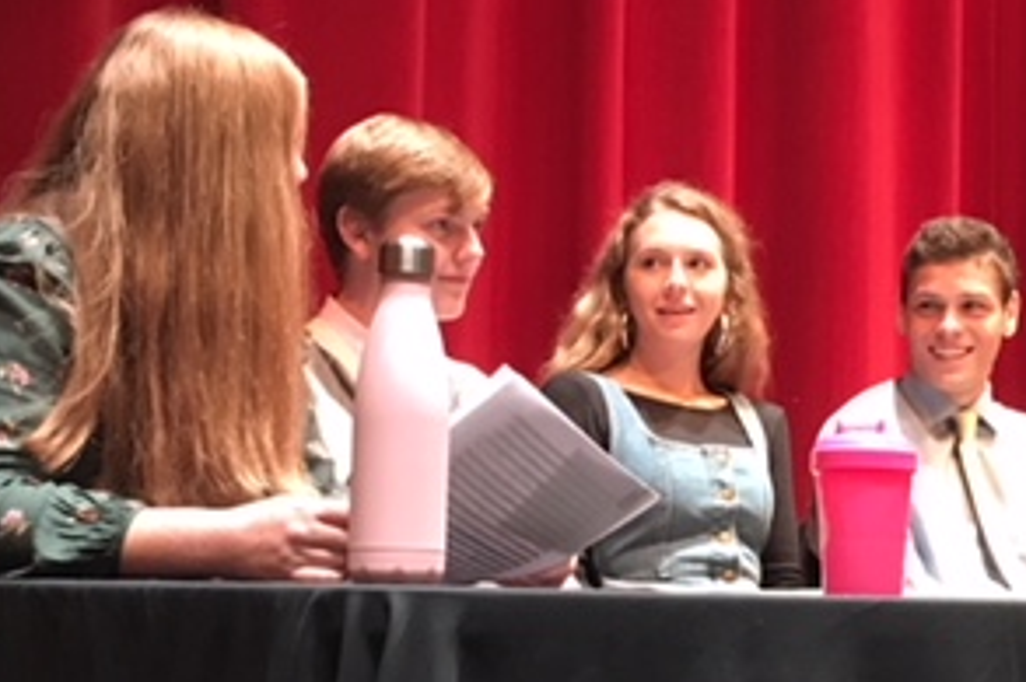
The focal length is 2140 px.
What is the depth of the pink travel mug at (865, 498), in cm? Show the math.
Endpoints: (866, 422), (862, 596)
True span ≈ 11.5 cm
Apparent span = √((866 − 862)² + (596 − 422)²) = 174 px
Distance from the camera = focal length × true span ÷ apparent span = 2140 × 11.5 ÷ 174 = 141.4 cm
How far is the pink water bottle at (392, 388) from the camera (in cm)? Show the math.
Endpoints: (409, 237), (394, 582)
True span ≈ 19.7 cm
Apparent span = √((409 − 394)² + (582 − 237)²) = 345 px
Distance from the camera = focal length × true span ÷ apparent span = 2140 × 19.7 ÷ 345 = 122.2 cm
